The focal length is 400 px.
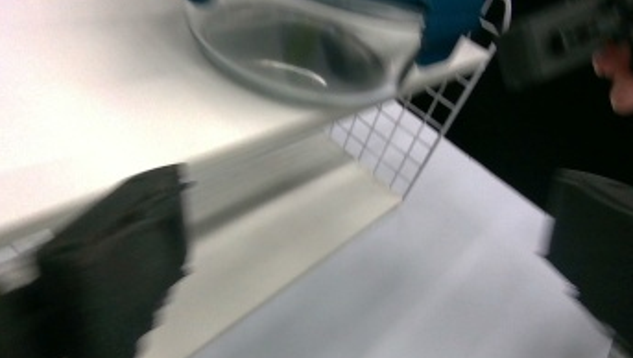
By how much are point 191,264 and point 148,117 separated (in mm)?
192

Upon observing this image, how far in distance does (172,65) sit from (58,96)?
0.05 metres

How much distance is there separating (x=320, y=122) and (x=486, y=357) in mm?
288

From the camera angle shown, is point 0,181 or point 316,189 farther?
point 316,189

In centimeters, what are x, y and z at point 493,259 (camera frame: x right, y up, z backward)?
(20.1, -9.1, -44.7)

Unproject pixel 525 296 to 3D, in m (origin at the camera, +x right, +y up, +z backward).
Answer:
(0.224, -0.125, -0.422)

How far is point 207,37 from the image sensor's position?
0.637 feet

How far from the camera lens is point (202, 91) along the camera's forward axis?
0.19m

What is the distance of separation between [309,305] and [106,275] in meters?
0.30

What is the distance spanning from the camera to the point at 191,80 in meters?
0.19

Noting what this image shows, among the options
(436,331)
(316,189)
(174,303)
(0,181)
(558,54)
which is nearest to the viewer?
(0,181)

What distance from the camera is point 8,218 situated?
0.389 feet

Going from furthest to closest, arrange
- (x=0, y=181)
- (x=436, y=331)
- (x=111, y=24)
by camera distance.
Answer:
(x=436, y=331) > (x=111, y=24) > (x=0, y=181)

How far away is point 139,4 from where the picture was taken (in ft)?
0.74

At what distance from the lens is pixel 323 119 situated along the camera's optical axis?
0.20 metres

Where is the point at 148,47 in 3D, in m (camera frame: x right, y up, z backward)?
(-0.083, 0.065, -0.199)

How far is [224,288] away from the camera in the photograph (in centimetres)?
32.2

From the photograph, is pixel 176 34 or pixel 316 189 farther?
pixel 316 189

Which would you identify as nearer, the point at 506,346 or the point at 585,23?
the point at 585,23

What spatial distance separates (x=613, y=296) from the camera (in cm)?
7.1

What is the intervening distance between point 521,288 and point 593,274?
403mm

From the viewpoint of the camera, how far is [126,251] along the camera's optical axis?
6.5cm

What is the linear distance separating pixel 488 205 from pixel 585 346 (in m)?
0.19
